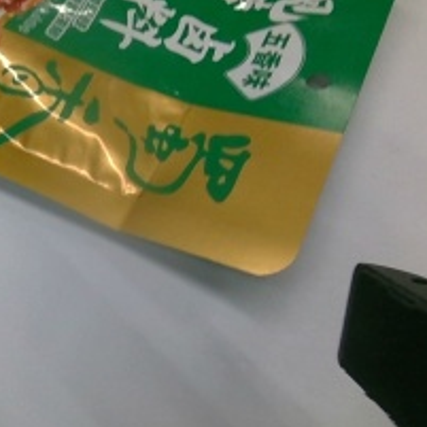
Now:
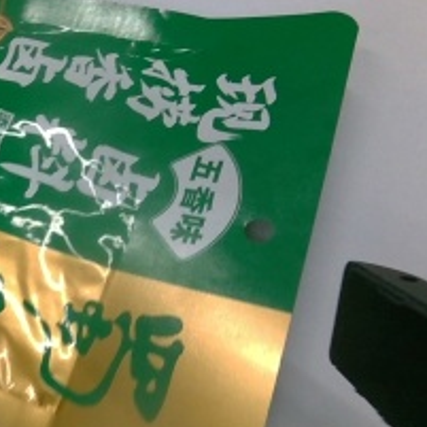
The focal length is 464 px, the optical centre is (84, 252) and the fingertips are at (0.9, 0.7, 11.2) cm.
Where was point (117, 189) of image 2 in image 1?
[197, 49]
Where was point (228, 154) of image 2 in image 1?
[295, 29]
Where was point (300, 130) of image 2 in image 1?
[358, 15]
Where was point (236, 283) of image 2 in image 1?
[297, 115]
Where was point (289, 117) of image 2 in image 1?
[350, 6]
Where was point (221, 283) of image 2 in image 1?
[284, 115]
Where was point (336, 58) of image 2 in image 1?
out of view
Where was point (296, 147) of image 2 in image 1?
[354, 27]
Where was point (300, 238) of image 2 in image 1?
[353, 88]
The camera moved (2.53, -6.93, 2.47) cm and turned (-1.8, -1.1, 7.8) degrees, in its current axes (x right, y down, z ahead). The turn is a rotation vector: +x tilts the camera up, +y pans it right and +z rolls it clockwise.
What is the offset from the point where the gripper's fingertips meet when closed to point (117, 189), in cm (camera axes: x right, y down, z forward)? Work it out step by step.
In image 1: (197, 49)
Lens distortion: small
Without the rotation = (197, 49) rotated by (1.8, 1.1, -7.8) degrees = (178, 16)
Parallax in y = 16 - 189 = -173 px
Pixels from centre = 16 - 252 = -236 px
Depth = (focal length × move down - pixels from centre × move ahead) / parallax = (464 × (-6.93) - (-236) × 2.47) / (-173) = (-3215.52 - (-582.92)) / (-173) = -2632.6 / (-173) = 15.2 cm
Right of the camera = (x - centre x) × depth / focal length = (117 - 84) × 15.2 / 464 = 1.1 cm
Down from the camera = (y - centre y) × depth / focal length = (189 - 252) × 15.2 / 464 = -2.1 cm
Offset = (right, down, depth) - fingertips = (1.1, -2.1, 15.2) - (0.9, 0.7, 11.2) = (0.2, -2.8, 4.0) cm
Would the fingertips close on that exact spot? no
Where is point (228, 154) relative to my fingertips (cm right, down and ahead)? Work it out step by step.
In image 1: (295, 29)
Lens distortion: small
Without the rotation = (295, 29) rotated by (1.8, 1.1, -7.8) degrees = (275, -19)
Parallax in y = -19 - 154 = -173 px
Pixels from centre = -19 - 252 = -271 px
Depth = (focal length × move down - pixels from centre × move ahead) / parallax = (464 × (-6.93) - (-271) × 2.47) / (-173) = (-3215.52 - (-669.37)) / (-173) = -2546.15 / (-173) = 14.7 cm
Right of the camera = (x - centre x) × depth / focal length = (228 - 84) × 14.7 / 464 = 4.6 cm
Down from the camera = (y - centre y) × depth / focal length = (154 - 252) × 14.7 / 464 = -3.1 cm
Offset = (right, down, depth) - fingertips = (4.6, -3.1, 14.7) - (0.9, 0.7, 11.2) = (3.7, -3.8, 3.5) cm
Would the fingertips close on that exact spot? no
